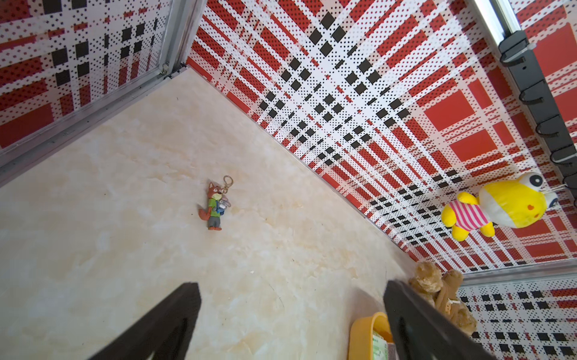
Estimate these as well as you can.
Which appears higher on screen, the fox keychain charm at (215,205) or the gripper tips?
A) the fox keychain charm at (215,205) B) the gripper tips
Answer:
A)
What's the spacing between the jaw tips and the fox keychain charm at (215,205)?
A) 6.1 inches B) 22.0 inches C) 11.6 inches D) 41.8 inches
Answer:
C)
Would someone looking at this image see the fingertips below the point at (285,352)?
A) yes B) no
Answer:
B)
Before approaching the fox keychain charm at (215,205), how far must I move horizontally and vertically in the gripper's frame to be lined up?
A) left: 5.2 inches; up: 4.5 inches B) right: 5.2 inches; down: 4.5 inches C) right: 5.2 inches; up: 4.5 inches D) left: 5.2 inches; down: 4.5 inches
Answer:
D)
